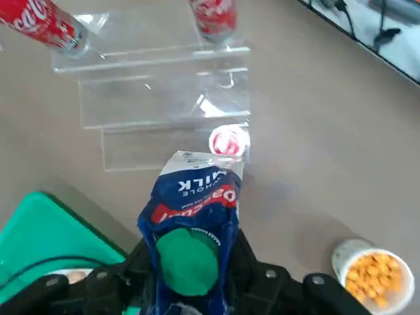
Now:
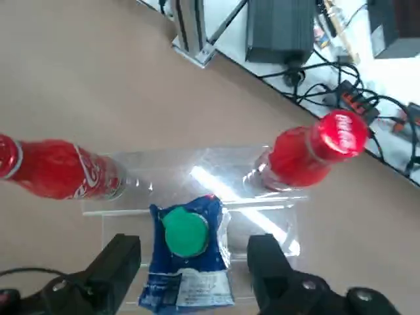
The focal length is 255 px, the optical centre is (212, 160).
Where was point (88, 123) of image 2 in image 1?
[66, 9]
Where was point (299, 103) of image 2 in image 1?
out of view
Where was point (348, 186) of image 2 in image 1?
[313, 63]
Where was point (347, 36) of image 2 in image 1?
out of view
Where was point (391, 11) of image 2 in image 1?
out of view
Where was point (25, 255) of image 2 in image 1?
[29, 132]
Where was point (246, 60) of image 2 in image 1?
out of view
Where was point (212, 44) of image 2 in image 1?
out of view
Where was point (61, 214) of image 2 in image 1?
[53, 97]
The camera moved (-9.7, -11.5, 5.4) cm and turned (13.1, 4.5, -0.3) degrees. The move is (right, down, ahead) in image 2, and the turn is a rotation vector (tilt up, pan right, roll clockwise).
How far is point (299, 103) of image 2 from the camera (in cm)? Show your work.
Match in image 1: out of view, so can't triangulate
Depth by eye ≈ 49.0 cm
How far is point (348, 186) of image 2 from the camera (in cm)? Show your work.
Match in image 1: (313, 63)
Lens distortion: small
With the camera's turn undone = (313, 63) rotated by (-13.1, -4.5, 0.3) degrees = (286, 127)
Parallax in x = 286 − 348 = -62 px
Pixels from centre = 286 − 212 = 74 px
Depth = (focal length × move right − pixels from centre × move ahead) ÷ parallax = (255 × (-9.7) − 74 × 5.4) ÷ (-62) = (-2473.5 − 399.6) ÷ (-62) = -2873.1 ÷ (-62) = 46.3 cm
